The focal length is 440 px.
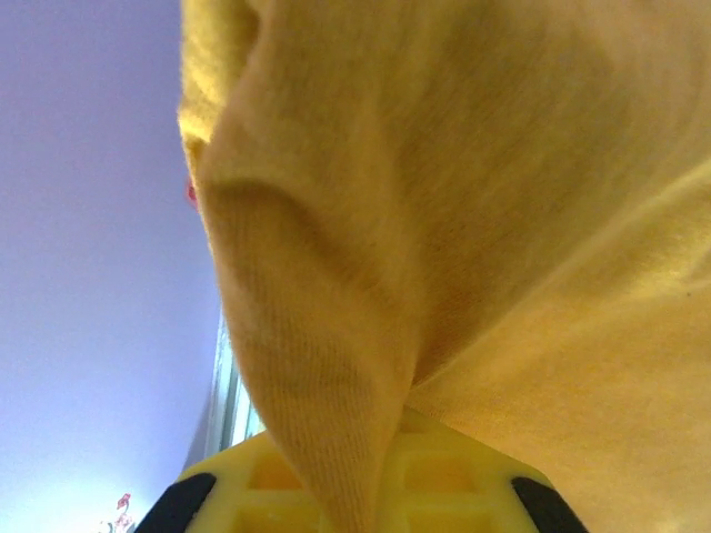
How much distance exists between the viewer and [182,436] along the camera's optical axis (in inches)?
14.57

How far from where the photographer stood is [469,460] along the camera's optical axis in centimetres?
6.8

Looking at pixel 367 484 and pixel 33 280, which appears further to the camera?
pixel 33 280

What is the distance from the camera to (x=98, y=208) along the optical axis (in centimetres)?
21.7

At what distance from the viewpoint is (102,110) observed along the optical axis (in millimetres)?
201

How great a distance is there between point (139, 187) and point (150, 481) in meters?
0.25

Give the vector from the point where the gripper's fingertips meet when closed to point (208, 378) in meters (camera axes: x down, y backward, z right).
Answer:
(0.066, -0.279, -0.128)

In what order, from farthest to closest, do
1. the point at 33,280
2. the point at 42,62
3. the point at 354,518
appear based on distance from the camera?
the point at 33,280
the point at 42,62
the point at 354,518

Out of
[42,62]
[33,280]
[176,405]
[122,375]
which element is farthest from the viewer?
[176,405]

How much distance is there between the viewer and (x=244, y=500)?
58 mm

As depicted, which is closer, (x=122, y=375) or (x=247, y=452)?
(x=247, y=452)

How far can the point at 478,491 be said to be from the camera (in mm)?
60

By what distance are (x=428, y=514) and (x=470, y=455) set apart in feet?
0.05

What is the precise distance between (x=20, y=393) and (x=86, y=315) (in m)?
0.05

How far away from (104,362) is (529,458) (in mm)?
237

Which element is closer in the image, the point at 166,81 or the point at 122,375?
the point at 166,81

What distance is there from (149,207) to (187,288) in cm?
7.6

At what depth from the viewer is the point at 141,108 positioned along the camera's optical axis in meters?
0.22

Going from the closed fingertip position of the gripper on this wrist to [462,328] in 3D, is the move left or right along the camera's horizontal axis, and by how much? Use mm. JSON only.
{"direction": "right", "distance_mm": 22}

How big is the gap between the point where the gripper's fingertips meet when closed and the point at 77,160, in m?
0.18

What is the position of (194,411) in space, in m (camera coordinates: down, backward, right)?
(0.124, -0.371, -0.137)

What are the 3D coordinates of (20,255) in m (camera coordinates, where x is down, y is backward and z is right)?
(-0.004, -0.189, -0.146)

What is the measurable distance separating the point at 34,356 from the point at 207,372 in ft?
0.54

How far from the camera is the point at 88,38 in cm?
18.4

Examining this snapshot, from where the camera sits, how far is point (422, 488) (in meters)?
0.07

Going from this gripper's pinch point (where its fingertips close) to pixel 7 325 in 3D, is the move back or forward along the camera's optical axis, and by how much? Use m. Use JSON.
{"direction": "forward", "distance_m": 0.099}

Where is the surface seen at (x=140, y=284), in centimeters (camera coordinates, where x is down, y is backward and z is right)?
(1.1, -26.2, -13.0)
